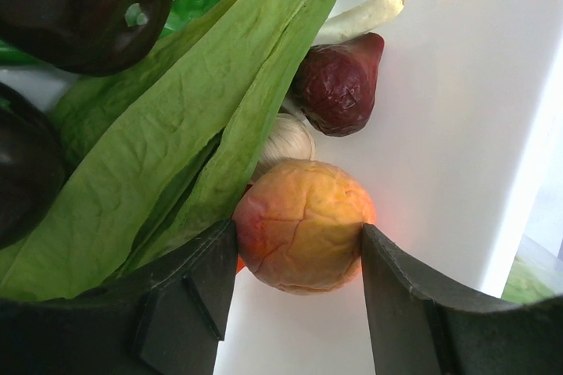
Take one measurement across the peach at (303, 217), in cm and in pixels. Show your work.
Actual size ≈ 5.8 cm
Edge pixels: (280, 289), (322, 163)
Apparent size = √((322 − 280)² + (289 − 163)²) = 133 px
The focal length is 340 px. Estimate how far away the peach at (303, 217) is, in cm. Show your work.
Depth = focal length × actual size ÷ apparent size = 340 × 5.8 ÷ 133 = 14.8 cm
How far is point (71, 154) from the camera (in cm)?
13.7
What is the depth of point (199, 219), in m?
0.14
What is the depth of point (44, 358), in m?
0.05
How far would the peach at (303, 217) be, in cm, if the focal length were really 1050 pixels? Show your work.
Depth = focal length × actual size ÷ apparent size = 1050 × 5.8 ÷ 133 = 45.8 cm
